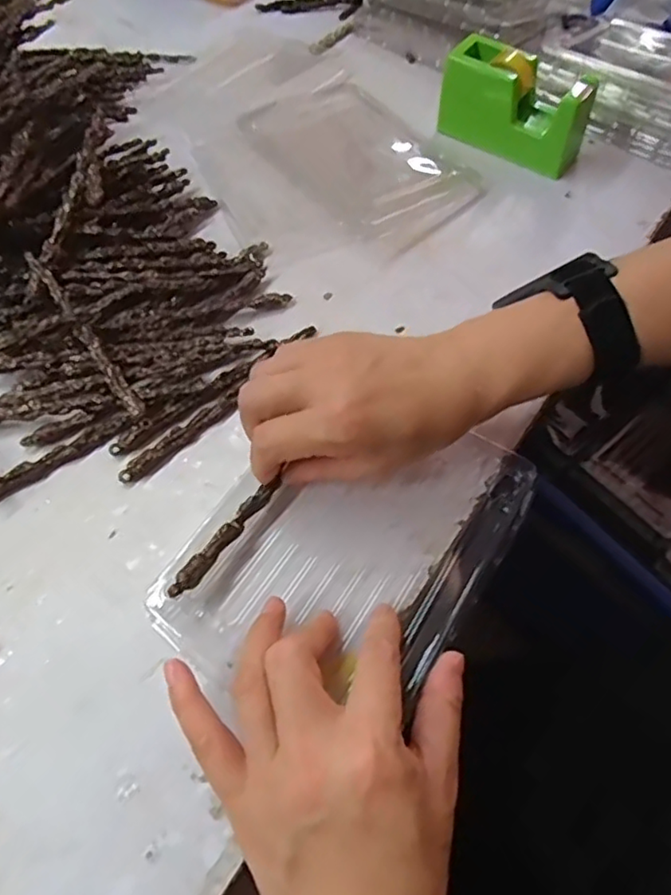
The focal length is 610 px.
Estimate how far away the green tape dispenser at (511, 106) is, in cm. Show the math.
Edge pixels: (442, 75), (584, 135)
Physical span ≈ 13.9 cm
Apparent span = √((584 - 442)² + (135 - 75)²) = 154 px
Distance = focal length · physical span / apparent span = 610 · 13.9 / 154 = 55.1 cm
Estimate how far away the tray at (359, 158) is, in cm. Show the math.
Edge pixels: (284, 98), (434, 230)
Physical span ≈ 17.6 cm
Apparent span = √((434 - 284)² + (230 - 98)²) = 200 px
Distance = focal length · physical span / apparent span = 610 · 17.6 / 200 = 53.7 cm
